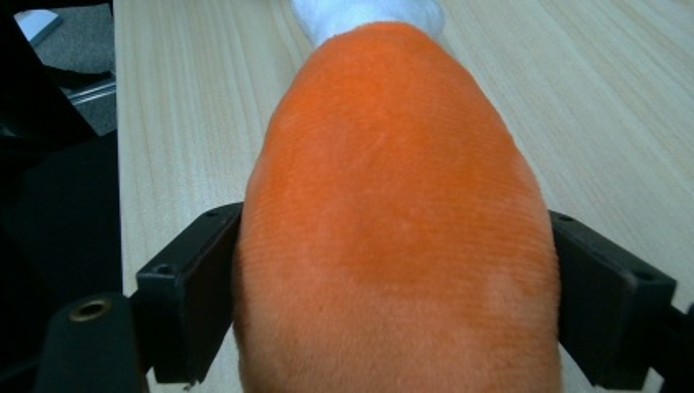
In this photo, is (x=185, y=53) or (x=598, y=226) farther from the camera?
(x=185, y=53)

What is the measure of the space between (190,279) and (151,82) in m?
0.13

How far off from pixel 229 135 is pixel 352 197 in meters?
0.10

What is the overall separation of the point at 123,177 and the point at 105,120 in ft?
3.90

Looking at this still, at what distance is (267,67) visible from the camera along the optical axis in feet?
0.51

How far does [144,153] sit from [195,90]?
3.5 centimetres

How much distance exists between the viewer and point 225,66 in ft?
0.52

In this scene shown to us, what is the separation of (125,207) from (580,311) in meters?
0.15

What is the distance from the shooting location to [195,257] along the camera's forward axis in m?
0.07

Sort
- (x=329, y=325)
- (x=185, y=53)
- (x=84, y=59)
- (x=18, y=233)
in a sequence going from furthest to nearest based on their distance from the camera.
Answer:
(x=84, y=59) > (x=18, y=233) > (x=185, y=53) > (x=329, y=325)

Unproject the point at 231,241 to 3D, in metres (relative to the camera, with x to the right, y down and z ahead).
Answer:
(-0.026, 0.010, 0.080)

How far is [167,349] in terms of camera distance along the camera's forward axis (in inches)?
2.56

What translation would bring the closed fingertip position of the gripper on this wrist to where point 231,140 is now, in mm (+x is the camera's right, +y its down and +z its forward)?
(-55, -29, 30)

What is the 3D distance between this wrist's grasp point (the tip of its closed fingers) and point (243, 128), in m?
0.07

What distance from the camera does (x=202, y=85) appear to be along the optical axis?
15.6cm

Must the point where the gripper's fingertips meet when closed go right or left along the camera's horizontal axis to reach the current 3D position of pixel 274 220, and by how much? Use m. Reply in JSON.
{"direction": "left", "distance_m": 0.023}

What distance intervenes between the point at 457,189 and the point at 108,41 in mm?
1534

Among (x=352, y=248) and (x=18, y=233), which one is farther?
(x=18, y=233)

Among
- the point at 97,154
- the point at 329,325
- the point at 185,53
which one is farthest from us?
the point at 97,154

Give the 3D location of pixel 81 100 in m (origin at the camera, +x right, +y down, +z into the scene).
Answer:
(-0.855, -0.308, 1.137)

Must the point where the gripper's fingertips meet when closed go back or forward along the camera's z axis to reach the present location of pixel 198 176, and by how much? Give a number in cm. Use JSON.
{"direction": "forward", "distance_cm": 2.4}

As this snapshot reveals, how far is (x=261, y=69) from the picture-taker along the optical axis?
0.16 m

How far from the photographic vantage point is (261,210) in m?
0.07

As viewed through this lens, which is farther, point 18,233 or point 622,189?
point 18,233

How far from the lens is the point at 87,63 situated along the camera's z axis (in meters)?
1.19

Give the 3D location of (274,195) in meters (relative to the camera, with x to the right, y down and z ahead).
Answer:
(-0.014, 0.000, 0.069)

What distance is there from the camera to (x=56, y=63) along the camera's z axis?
1211 millimetres
